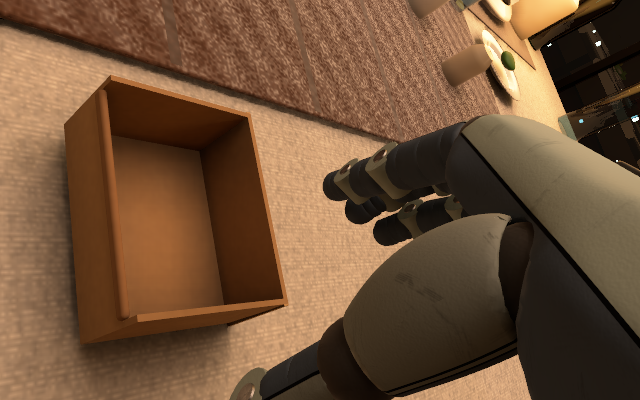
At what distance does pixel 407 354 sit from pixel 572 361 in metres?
0.028

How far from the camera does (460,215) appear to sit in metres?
0.162

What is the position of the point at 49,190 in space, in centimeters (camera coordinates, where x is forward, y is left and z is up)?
(26.0, 14.7, 0.5)

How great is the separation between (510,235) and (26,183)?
10.02 inches

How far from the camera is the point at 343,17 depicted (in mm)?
594

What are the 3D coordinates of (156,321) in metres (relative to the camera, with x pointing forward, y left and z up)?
(0.213, 0.072, -0.054)

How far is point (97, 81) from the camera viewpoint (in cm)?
30.7

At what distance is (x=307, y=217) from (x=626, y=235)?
1.170ft

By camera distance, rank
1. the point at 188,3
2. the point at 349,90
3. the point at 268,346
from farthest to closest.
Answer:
1. the point at 349,90
2. the point at 188,3
3. the point at 268,346

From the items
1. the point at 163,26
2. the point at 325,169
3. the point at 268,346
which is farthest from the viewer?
the point at 325,169

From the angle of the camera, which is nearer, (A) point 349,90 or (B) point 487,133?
(B) point 487,133

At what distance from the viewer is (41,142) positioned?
0.266 m

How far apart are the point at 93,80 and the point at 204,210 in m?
0.108

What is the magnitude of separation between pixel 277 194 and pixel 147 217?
13.4 cm

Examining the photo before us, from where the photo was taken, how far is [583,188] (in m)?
0.074

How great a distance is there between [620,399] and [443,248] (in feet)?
0.108

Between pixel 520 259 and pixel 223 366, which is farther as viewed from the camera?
pixel 223 366

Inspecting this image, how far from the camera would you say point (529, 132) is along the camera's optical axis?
0.098 m

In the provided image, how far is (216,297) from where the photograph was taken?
29.8 centimetres

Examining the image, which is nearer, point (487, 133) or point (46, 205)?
point (487, 133)

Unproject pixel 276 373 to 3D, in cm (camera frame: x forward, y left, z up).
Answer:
(10.6, 1.0, -3.8)

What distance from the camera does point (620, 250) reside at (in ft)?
0.205

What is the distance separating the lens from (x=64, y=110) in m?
0.283
